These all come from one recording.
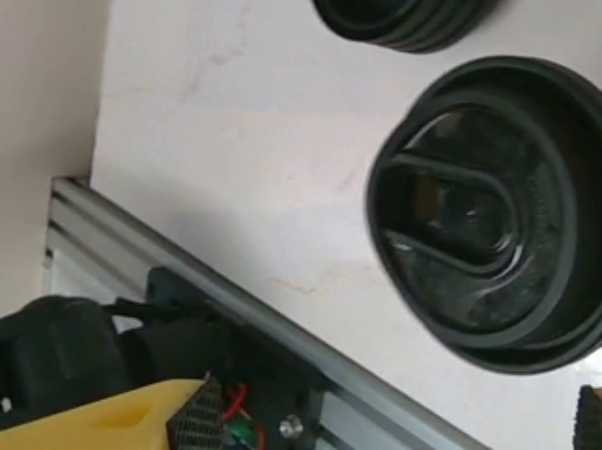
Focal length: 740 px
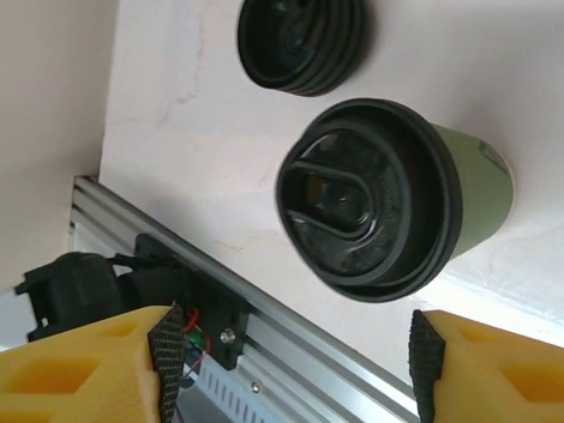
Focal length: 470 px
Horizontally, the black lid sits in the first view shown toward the right.
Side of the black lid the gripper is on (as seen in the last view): left
